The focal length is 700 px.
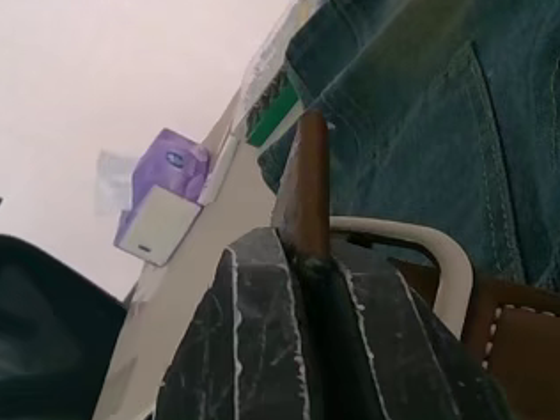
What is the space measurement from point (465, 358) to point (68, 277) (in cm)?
93.6

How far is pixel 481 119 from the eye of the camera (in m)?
0.268

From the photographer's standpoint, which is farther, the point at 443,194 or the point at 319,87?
the point at 319,87

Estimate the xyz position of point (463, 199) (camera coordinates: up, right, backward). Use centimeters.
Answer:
(0.4, 6.6, -25.4)

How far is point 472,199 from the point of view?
249 mm

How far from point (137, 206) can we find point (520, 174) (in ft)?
1.807

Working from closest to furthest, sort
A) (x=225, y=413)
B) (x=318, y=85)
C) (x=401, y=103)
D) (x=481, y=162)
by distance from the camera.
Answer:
(x=225, y=413)
(x=481, y=162)
(x=401, y=103)
(x=318, y=85)

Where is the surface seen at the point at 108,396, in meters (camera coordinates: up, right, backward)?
(-0.194, -0.178, -0.730)

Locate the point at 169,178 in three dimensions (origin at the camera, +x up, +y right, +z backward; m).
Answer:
(0.033, -0.115, -0.725)

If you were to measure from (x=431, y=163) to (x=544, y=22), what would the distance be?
2.84 inches

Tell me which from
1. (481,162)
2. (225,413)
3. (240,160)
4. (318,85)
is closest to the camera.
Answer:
(225,413)

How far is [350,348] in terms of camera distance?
70mm

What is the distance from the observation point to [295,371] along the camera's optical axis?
2.48 inches

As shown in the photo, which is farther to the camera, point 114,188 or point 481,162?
point 114,188

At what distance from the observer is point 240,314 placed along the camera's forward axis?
0.070 m

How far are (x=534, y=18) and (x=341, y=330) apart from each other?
0.222m

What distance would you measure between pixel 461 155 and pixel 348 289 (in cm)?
20.7

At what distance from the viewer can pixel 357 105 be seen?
15.24 inches

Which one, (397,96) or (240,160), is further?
(240,160)

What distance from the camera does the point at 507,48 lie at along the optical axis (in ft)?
0.890

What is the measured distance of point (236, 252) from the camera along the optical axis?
8.3 centimetres

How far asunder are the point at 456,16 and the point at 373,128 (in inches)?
2.81

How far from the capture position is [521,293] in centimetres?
10.8
